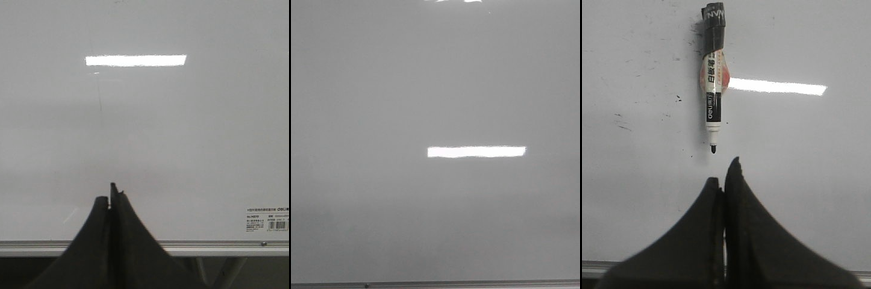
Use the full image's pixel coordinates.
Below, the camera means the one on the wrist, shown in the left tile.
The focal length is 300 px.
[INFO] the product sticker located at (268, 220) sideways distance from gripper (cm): right: 16.6
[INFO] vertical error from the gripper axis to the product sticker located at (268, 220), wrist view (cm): down: 12.2
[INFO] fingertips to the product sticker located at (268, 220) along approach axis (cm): 16.8
